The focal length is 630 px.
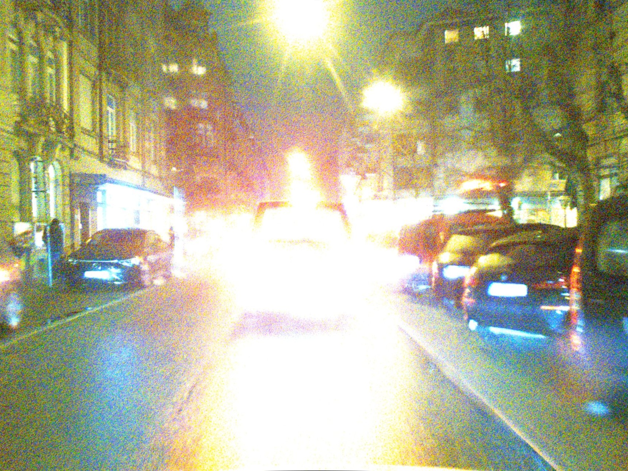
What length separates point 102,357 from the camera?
7.64 m

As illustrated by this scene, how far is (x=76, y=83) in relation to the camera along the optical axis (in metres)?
22.8

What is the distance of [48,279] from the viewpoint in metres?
19.4

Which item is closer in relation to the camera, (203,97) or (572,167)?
(572,167)

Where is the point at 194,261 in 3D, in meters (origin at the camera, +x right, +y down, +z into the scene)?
(-5.40, 1.14, 28.63)

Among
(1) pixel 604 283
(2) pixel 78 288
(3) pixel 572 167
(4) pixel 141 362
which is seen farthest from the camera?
(3) pixel 572 167

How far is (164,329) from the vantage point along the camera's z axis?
9.91 meters

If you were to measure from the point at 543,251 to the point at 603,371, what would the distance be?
2745mm

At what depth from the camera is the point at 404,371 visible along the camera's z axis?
7.12 m

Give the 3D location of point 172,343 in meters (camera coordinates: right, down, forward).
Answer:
(-1.89, 1.37, 8.47)

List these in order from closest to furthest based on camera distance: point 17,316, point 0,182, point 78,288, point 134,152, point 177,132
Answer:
point 17,316, point 78,288, point 0,182, point 134,152, point 177,132

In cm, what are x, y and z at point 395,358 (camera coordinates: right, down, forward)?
(98, 143, 770)

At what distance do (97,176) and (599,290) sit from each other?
2302 centimetres

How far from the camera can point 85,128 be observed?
24381 millimetres

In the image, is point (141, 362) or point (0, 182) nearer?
point (141, 362)

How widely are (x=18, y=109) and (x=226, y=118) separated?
55.1 m

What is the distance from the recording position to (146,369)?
7151 millimetres

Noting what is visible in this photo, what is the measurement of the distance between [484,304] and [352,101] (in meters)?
19.2

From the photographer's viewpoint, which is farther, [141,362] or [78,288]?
[78,288]

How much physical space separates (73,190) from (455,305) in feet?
57.9

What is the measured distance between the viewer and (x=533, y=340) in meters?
7.54

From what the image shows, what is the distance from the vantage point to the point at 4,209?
17.2m

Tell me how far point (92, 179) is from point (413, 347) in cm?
1724
